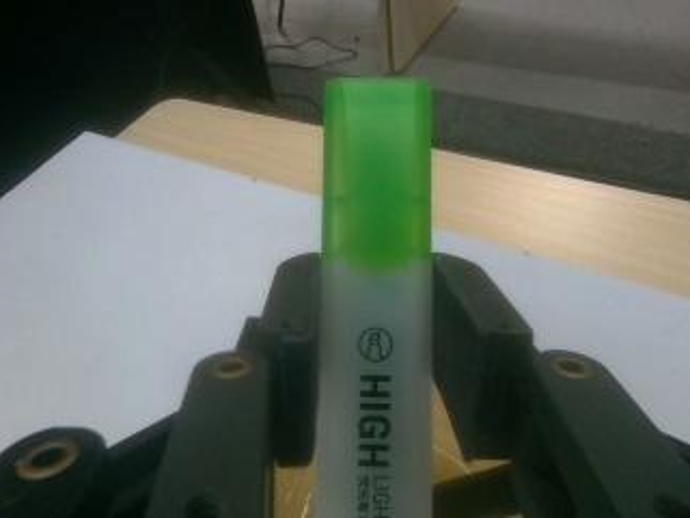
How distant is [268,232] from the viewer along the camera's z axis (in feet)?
1.039

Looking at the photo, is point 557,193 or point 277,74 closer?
point 557,193

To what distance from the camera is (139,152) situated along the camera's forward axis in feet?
1.295

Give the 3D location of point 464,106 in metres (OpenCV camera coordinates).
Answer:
(0.391, -0.498, 1.544)

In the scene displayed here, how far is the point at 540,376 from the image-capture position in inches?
2.62

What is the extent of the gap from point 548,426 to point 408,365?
0.090 feet

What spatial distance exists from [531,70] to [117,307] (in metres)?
1.694

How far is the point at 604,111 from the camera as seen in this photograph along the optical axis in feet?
4.729

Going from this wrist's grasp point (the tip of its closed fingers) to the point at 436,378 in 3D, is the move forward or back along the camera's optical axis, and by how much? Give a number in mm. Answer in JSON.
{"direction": "back", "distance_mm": 24}

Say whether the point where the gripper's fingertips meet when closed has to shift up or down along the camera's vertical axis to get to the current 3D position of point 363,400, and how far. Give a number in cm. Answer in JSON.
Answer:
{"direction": "down", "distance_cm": 1.8}

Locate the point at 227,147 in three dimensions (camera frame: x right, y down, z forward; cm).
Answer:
(-10.5, -9.9, 41.7)

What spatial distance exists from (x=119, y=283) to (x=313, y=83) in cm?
159.0

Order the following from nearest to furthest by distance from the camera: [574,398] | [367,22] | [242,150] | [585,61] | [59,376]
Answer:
[574,398] < [59,376] < [242,150] < [585,61] < [367,22]

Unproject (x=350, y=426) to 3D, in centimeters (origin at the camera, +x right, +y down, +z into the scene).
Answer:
(0.1, 2.9, 8.2)

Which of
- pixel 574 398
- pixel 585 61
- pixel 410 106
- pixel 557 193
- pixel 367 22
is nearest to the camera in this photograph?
pixel 574 398

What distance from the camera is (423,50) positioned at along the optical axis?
1.799m

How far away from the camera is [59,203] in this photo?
1.187 ft

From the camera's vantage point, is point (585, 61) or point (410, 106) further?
point (585, 61)

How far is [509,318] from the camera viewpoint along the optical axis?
0.075 meters

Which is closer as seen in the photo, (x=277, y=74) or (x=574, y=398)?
(x=574, y=398)

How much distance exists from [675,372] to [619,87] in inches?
62.65

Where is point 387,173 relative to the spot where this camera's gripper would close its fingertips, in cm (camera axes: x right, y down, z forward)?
(0.1, -2.1, -3.2)

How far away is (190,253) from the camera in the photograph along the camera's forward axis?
0.312 metres

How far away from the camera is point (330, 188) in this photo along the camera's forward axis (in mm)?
83

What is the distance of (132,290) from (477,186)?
25.0cm

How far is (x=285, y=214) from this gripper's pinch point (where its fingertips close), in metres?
0.221

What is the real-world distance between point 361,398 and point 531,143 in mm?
1469
